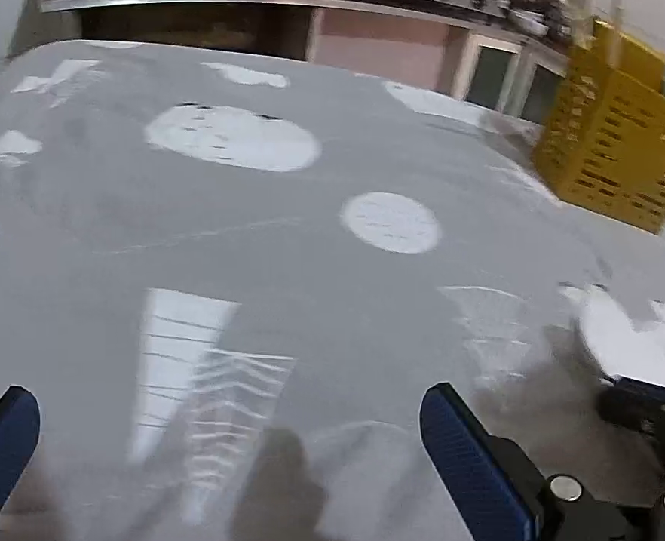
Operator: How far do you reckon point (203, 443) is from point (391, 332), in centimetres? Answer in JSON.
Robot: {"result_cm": 9.8}
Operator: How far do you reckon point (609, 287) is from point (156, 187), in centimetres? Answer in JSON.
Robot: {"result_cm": 30.8}
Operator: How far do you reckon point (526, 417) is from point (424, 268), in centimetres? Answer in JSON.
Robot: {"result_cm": 9.7}
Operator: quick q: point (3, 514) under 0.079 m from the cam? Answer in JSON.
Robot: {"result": false}
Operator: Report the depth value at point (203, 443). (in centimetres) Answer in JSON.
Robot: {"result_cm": 14.5}
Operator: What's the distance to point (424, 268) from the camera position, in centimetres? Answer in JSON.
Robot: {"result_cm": 24.9}
